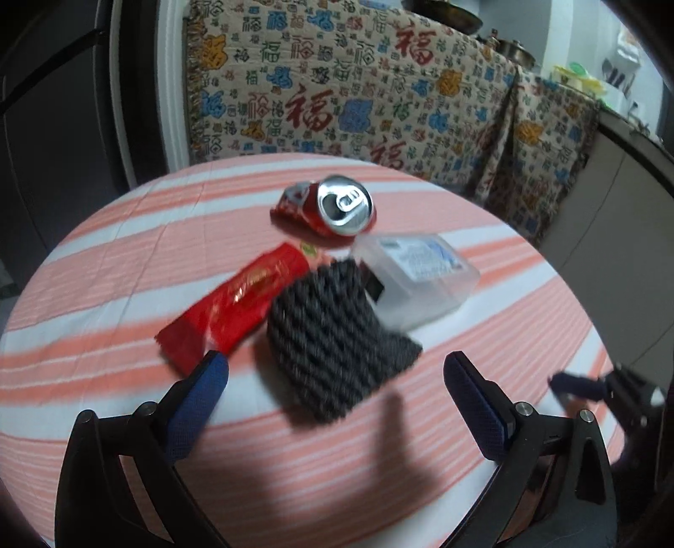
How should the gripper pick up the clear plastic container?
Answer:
Grip it gently by its sides so the thin plastic doesn't get crushed.
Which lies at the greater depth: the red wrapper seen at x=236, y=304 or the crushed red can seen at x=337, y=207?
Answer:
the crushed red can
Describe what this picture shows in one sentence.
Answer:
A gripper with two dark fingers is over a striped table holding a dark knitted item, a red wrapper, a crushed can and a clear plastic container, with a patterned cloth hanging in the background.
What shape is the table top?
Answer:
The table top is rounded.
